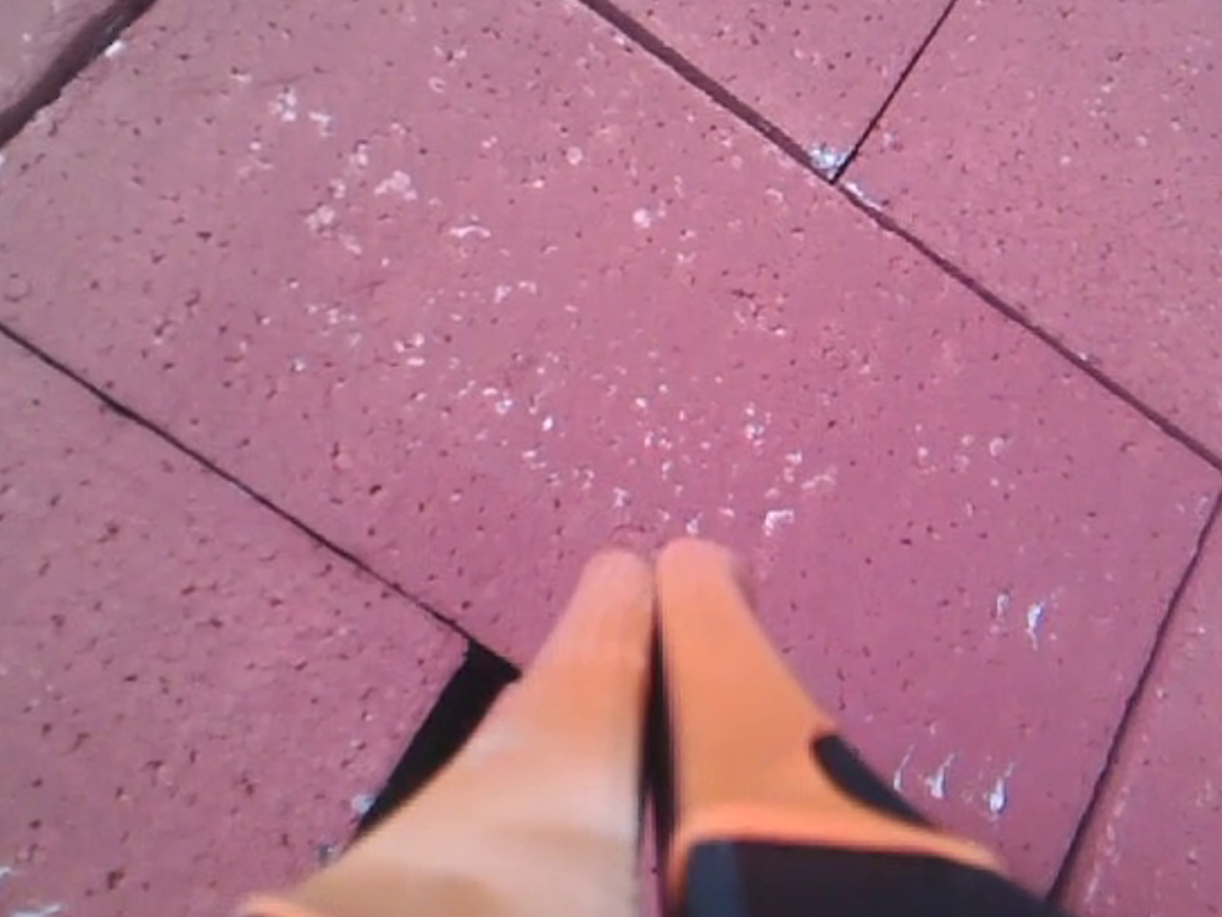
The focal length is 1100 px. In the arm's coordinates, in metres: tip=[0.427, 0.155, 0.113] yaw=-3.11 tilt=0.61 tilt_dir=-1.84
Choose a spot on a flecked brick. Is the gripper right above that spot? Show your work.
Flecked brick: pixel (183, 688)
Spot straight below the gripper: (558, 612)
Gap right in the image ≈ -0.061 m
Gap up in the image ≈ -0.012 m
Image right, in the arm's axes = (cos(yaw), sin(yaw)) = (cos(-3.11), sin(-3.11)) = (-1.000, -0.032)
Image up, in the arm's axes = (-sin(yaw), cos(yaw)) = (0.032, -1.000)
Move = gap right × image right + gap up × image up = -0.061 × (-1.000, -0.032) + (-0.012) × (0.032, -1.000) = (0.061, 0.014) m
New position = tip + move = (0.427, 0.155) + (0.061, 0.014) = (0.488, 0.169) m
Length of the move = √(0.061² + 0.014²) = 0.063 m
Lined up (within 0.02 m)? 0.063 ≥ 0.02, so no
